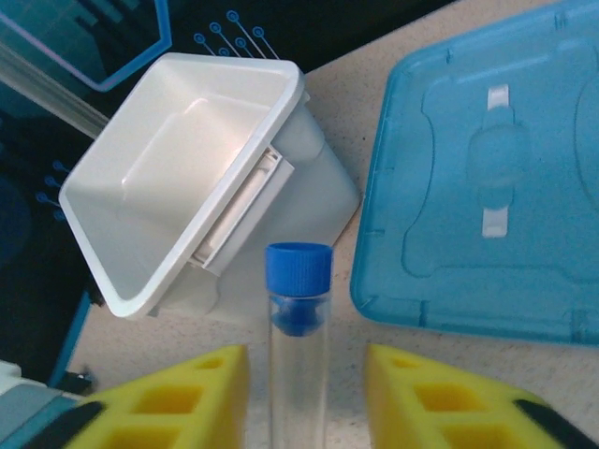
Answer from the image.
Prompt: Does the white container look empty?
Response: Yes, the white container looks empty.

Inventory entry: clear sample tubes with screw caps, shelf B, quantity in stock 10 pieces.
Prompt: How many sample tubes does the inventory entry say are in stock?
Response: The entry says 10 pieces are in stock.

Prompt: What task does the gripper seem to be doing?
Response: Picking up or moving a capped tube

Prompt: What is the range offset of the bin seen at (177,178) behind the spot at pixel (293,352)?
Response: 18.2 inches.

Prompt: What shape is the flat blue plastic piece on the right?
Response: It is roughly rectangular with rounded corners.

